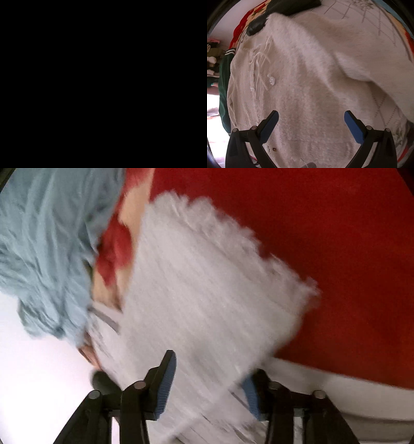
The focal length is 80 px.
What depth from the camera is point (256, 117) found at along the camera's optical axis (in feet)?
0.589

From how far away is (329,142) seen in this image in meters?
0.125

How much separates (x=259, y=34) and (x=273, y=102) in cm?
26.0

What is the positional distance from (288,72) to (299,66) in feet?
0.088

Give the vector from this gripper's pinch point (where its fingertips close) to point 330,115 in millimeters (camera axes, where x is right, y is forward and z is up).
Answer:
(34, 4, -14)

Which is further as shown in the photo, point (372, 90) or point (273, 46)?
point (273, 46)

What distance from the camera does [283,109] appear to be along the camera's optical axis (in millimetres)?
159

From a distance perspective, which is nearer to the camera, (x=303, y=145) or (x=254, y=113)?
(x=303, y=145)

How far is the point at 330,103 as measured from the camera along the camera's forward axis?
139 millimetres

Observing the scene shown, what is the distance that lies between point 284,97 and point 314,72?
0.083 meters

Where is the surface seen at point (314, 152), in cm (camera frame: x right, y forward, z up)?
(0.4, 13.0, -14.0)

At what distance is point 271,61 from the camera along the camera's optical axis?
0.180 m

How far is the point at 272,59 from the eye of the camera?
0.180 meters

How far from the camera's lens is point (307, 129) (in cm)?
13.9

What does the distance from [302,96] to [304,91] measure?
0.039ft

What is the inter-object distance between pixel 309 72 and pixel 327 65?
3.7 centimetres

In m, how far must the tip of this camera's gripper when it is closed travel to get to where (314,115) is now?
0.020

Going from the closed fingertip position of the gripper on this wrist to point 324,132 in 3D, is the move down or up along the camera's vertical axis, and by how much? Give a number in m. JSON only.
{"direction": "down", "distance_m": 0.048}

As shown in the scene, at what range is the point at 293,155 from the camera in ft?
0.467

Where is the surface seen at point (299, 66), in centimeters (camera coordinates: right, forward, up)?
(-2.8, 16.0, 4.5)

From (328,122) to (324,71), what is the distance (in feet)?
0.308

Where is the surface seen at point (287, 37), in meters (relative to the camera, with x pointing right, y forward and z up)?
(-0.061, 0.159, 0.127)

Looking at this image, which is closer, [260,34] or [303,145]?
[303,145]

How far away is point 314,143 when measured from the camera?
0.132 m

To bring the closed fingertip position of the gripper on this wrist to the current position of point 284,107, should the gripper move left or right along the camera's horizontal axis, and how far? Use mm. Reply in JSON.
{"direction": "left", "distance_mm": 60}
